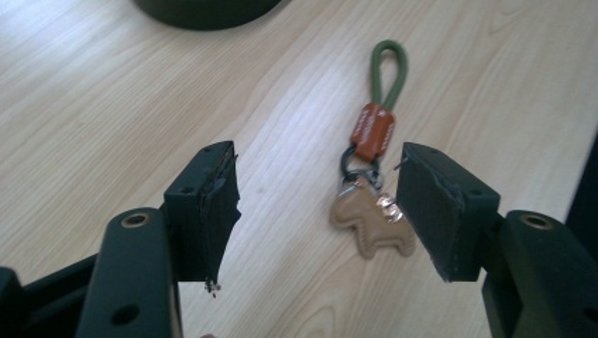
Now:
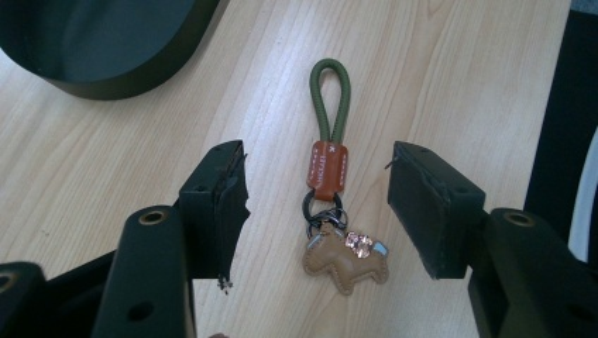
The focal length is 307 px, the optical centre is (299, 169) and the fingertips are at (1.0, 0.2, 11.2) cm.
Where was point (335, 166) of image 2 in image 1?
[380, 132]
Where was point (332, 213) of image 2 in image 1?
[368, 173]
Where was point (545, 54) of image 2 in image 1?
[595, 91]
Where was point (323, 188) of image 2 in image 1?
[366, 145]
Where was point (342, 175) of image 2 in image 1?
[385, 141]
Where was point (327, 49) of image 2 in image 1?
[391, 38]
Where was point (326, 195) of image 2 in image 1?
[366, 154]
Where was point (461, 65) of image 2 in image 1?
[515, 80]
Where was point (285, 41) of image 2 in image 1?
[354, 22]
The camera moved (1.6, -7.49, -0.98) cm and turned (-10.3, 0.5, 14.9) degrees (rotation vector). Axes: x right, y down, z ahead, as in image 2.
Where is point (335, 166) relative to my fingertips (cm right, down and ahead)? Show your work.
Same point in image 1: (380, 132)
Lens distortion: small
With the camera's turn undone = (380, 132) rotated by (10.3, -0.5, -14.9) degrees = (361, 54)
Parallax in y = 54 - 166 = -112 px
Pixels from centre = 54 - 169 = -115 px
Depth = (focal length × move down - pixels from centre × move ahead) / parallax = (307 × (-7.49) - (-115) × (-0.98)) / (-112) = (-2299.43 - 112.7) / (-112) = -2412.13 / (-112) = 21.5 cm
Right of the camera = (x - centre x) × depth / focal length = (335 - 299) × 21.5 / 307 = 2.5 cm
Down from the camera = (y - centre y) × depth / focal length = (166 - 169) × 21.5 / 307 = -0.2 cm
Offset = (right, down, depth) - fingertips = (2.5, -0.2, 21.5) - (1.0, 0.2, 11.2) = (1.5, -0.4, 10.3) cm
Is that point where the fingertips would close? no
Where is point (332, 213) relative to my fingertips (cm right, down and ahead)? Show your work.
Same point in image 1: (368, 173)
Lens distortion: small
With the camera's turn undone = (368, 173) rotated by (10.3, -0.5, -14.9) degrees = (358, 100)
Parallax in y = 100 - 213 = -113 px
Pixels from centre = 100 - 169 = -69 px
Depth = (focal length × move down - pixels from centre × move ahead) / parallax = (307 × (-7.49) - (-69) × (-0.98)) / (-113) = (-2299.43 - 67.62) / (-113) = -2367.05 / (-113) = 20.9 cm
Right of the camera = (x - centre x) × depth / focal length = (332 - 299) × 20.9 / 307 = 2.2 cm
Down from the camera = (y - centre y) × depth / focal length = (213 - 169) × 20.9 / 307 = 3.0 cm
Offset = (right, down, depth) - fingertips = (2.2, 3.0, 20.9) - (1.0, 0.2, 11.2) = (1.2, 2.8, 9.7) cm
Is that point where the fingertips would close? no
